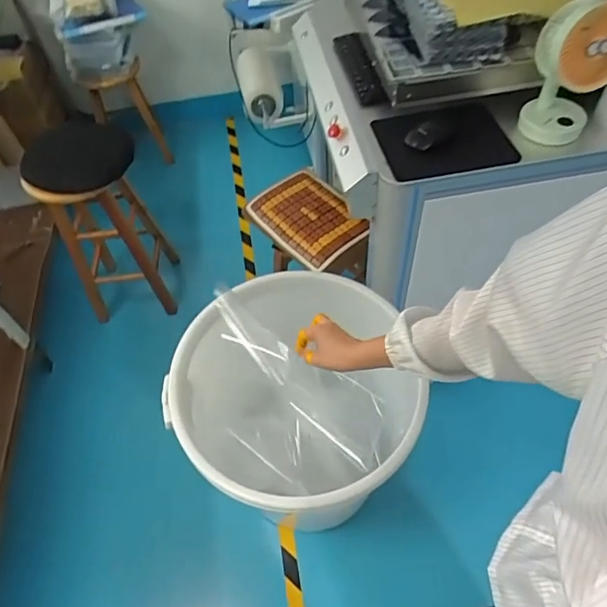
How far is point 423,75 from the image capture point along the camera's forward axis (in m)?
0.931

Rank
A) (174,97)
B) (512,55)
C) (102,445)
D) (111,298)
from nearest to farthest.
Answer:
(512,55) < (102,445) < (111,298) < (174,97)

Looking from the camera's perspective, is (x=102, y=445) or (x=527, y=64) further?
(x=102, y=445)

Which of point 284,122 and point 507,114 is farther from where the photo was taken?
point 284,122

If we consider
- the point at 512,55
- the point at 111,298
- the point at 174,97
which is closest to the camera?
the point at 512,55

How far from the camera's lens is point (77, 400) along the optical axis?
1.528 metres

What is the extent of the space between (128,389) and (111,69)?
1.197 meters

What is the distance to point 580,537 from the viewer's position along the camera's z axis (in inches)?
12.59

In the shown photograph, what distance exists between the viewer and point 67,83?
1.982 m

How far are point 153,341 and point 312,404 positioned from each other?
887 mm

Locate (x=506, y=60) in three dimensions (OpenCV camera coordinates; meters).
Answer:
(0.384, -0.461, 0.937)

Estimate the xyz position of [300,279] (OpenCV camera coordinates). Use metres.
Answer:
(-0.009, -0.055, 1.126)

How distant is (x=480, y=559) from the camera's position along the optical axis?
1.315 m

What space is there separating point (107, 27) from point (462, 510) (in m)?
1.890

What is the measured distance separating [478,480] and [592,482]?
1.206m

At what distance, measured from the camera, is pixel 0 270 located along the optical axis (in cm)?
163.9

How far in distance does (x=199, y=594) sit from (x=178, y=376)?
793mm

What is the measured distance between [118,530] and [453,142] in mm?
1368

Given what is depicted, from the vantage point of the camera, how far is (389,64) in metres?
0.938

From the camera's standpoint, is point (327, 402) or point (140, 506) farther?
point (140, 506)

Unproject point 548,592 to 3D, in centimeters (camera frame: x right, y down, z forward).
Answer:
(21.8, 25.7, 43.6)

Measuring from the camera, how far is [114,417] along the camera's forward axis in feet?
5.075

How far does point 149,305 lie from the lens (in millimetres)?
1744
